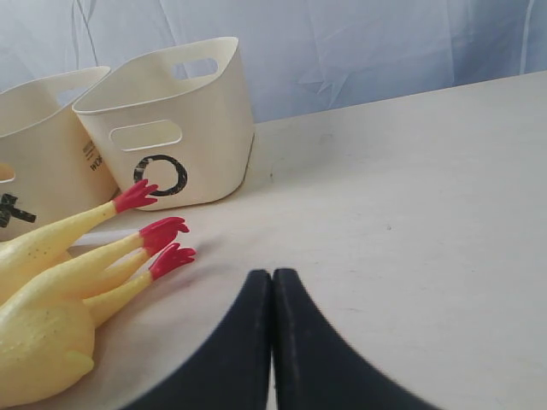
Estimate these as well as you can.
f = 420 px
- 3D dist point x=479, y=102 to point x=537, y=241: 28 cm.
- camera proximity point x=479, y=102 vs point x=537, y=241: Point x=537, y=241.
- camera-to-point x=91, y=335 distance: 32 cm.
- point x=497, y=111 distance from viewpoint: 54 cm.
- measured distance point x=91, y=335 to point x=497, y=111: 52 cm.
